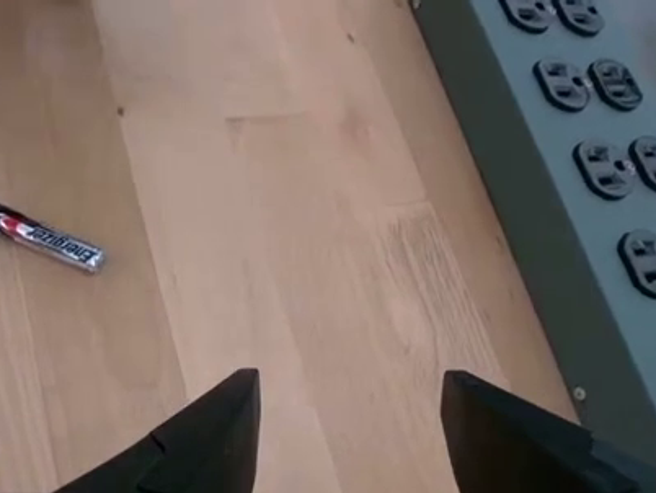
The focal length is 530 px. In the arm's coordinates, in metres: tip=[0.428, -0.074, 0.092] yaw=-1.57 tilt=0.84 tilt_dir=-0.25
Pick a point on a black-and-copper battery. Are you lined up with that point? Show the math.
Black-and-copper battery: at (10, 222)
Going straight down, the gripper lands at: (260, 455)
Gap right in the image ≈ -0.097 m
Gap up in the image ≈ 0.074 m
Image right, in the arm's axes = (cos(yaw), sin(yaw)) = (cos(-1.57), sin(-1.57)) = (0.001, -1.000)
Image up, in the arm's axes = (-sin(yaw), cos(yaw)) = (1.000, 0.001)
Move = gap right × image right + gap up × image up = -0.097 × (0.001, -1.000) + 0.074 × (1.000, 0.001) = (0.074, 0.097) m
New position = tip + move = (0.428, -0.074) + (0.074, 0.097) = (0.502, 0.023) m
Length of the move = √(0.074² + 0.097²) = 0.122 m
Lined up (within 0.02 m)? 0.122 ≥ 0.02, so no
